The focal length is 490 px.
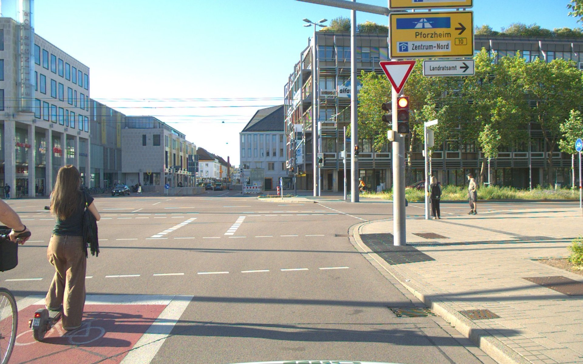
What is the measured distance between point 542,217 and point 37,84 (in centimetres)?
6758

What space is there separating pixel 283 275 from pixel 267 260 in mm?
1513

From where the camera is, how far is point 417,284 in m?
7.23

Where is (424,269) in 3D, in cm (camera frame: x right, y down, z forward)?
(216, 146, 827)

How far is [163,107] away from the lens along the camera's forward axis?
36.3 m

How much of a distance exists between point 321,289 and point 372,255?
10.5ft

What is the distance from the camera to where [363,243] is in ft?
38.4

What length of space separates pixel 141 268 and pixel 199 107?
95.7 ft

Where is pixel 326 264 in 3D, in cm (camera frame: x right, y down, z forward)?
(54, 146, 878)

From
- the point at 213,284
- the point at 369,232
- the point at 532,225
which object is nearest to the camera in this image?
the point at 213,284

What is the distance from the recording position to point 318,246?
11.1m

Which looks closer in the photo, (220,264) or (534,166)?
(220,264)

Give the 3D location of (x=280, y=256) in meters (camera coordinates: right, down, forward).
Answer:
(-0.32, 1.45, 9.63)

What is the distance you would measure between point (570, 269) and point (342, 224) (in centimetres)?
917

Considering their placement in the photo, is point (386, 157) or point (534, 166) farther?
point (534, 166)

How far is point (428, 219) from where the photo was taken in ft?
58.7

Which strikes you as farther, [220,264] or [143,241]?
[143,241]

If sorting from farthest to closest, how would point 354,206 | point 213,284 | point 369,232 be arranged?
point 354,206 > point 369,232 > point 213,284

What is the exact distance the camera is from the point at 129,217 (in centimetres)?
1962

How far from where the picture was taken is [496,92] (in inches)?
2379

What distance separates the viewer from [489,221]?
1687 centimetres

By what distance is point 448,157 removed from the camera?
68.0 meters

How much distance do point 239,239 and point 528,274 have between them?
7.12 m
